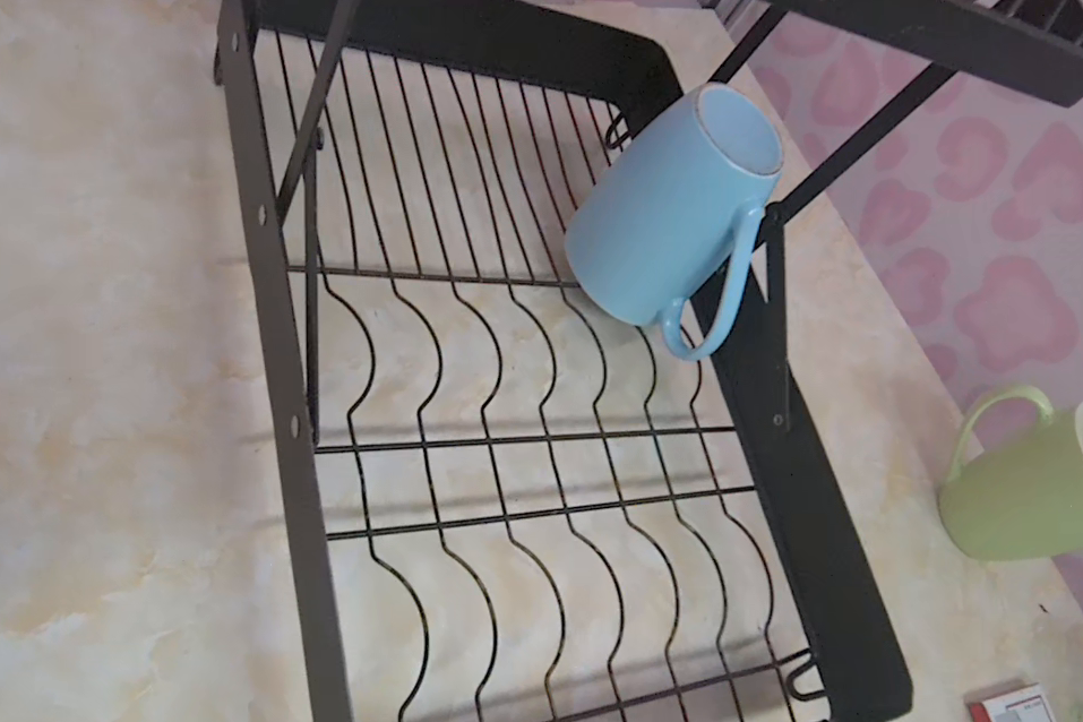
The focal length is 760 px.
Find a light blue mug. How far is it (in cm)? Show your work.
Location: (671, 216)
Edges: (614, 164), (752, 253)
Size in pixels = sqrt((752 - 614)^2 + (253 - 164)^2) = 164 px
Real size: about 8.5 cm
Distance = focal length * real size / size in pixels = 760 * 8.5 / 164 = 39.4 cm
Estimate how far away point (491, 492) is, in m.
0.371
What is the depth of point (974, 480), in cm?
52.9
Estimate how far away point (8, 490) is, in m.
0.299
